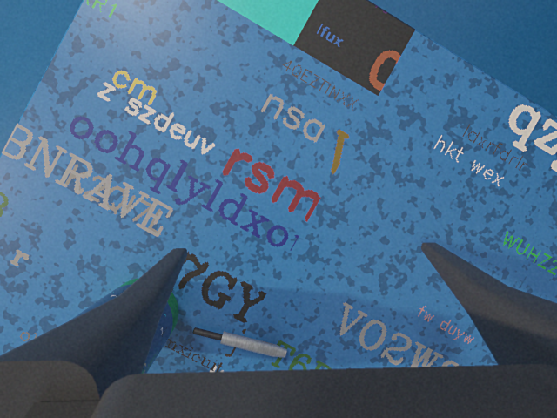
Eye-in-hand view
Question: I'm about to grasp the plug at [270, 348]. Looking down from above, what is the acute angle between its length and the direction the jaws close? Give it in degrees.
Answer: 17 degrees

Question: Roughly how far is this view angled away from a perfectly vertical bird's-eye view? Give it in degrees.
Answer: 4 degrees

